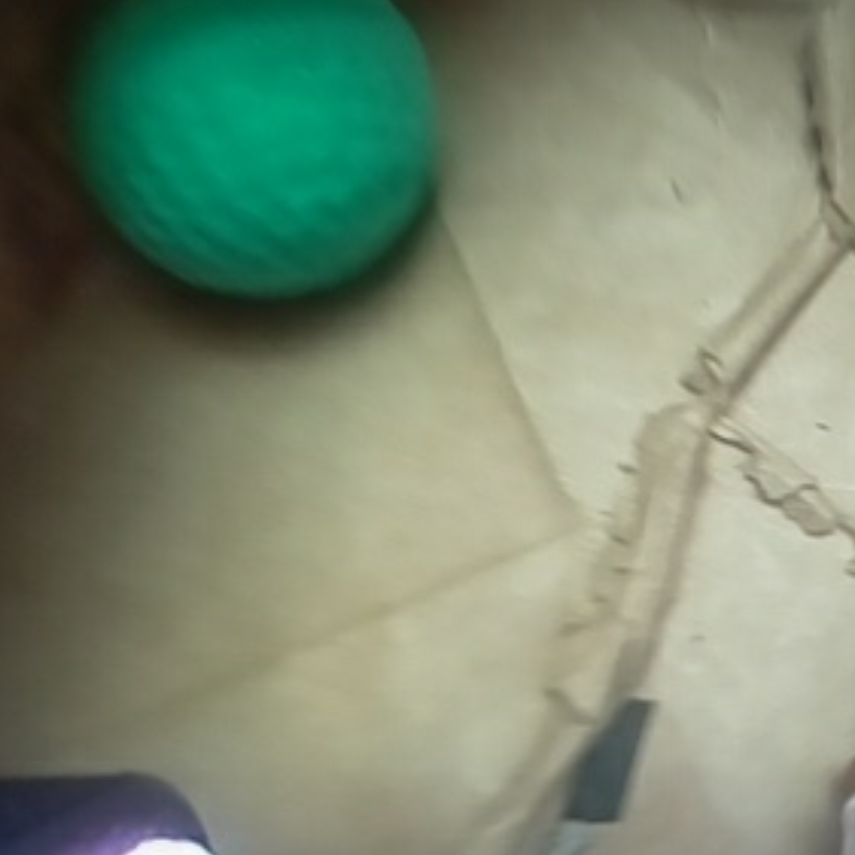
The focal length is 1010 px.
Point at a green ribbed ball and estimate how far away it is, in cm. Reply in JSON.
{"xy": [251, 89], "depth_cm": 10.0}
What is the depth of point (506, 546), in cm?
11.9
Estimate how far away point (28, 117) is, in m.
0.125
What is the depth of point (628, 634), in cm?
11.4
